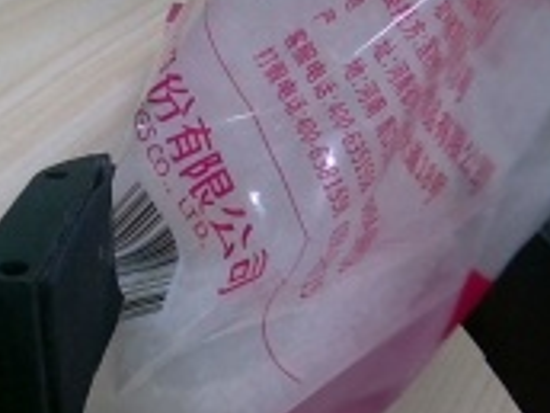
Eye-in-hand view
### How far away does the surface at (55, 408) sit from the point where this was shot (centimetres)?
7.5 centimeters

### How far back from the lens is the surface at (164, 27) (centimetres)?
22.7 centimeters

### How far does the camera sit from the surface at (219, 408) (centimetres)?
8.2 centimeters

### If I'm looking through this camera, how far away is the surface at (14, 116) (centimetres)?
18.7 centimeters

### What depth would a depth sensor at the camera report for the surface at (1, 280) (centimetres)?
7.1 centimeters

### Next, the distance between the surface at (55, 408) and the surface at (366, 372). Measure in centimetres.
3.5 centimeters

### What's the camera depth reading for the surface at (366, 372) (centimetres)?
7.9 centimeters

